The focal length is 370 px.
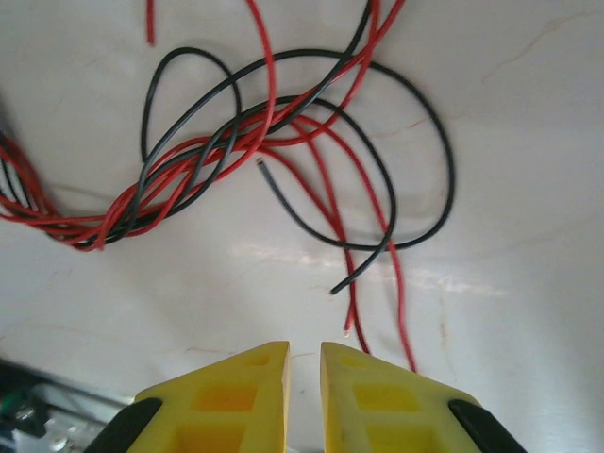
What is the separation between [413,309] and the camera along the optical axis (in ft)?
0.645

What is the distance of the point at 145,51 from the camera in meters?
0.198

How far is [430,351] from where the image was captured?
0.661ft

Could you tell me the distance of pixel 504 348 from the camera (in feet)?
0.616

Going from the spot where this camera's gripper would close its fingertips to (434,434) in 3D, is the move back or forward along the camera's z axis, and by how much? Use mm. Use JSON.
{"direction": "back", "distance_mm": 36}

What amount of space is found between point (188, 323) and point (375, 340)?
126mm

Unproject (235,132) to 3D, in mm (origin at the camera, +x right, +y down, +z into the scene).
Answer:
(-32, -46, 183)

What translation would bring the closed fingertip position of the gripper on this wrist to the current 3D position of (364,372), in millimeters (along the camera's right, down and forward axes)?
(12, -4, -20)

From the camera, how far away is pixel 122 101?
0.697 ft

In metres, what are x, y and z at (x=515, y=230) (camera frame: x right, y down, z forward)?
(0.099, 0.002, 0.168)

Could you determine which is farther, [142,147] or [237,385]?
[142,147]

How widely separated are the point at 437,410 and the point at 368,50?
14.2 cm

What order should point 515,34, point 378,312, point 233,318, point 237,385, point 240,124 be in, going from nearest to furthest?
point 237,385 < point 515,34 < point 240,124 < point 378,312 < point 233,318

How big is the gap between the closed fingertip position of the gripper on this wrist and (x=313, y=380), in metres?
0.154

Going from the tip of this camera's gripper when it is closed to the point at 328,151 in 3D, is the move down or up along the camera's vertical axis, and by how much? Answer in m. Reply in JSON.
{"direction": "up", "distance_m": 0.071}

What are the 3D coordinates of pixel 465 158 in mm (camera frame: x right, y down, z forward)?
(74, -31, 166)

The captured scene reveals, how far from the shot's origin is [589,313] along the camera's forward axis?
0.170 meters

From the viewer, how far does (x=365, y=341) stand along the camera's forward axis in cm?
21.2

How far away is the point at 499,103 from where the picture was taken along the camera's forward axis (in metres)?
0.155

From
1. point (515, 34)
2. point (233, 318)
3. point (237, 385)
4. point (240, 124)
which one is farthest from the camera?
point (233, 318)

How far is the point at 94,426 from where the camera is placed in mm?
332

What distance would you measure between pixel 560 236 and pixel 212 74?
0.183m

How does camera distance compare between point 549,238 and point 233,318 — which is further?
point 233,318

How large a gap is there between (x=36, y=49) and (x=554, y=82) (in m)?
0.274

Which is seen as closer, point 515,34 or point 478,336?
point 515,34

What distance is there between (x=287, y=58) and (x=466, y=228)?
0.385 ft

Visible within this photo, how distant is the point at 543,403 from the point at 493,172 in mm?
126
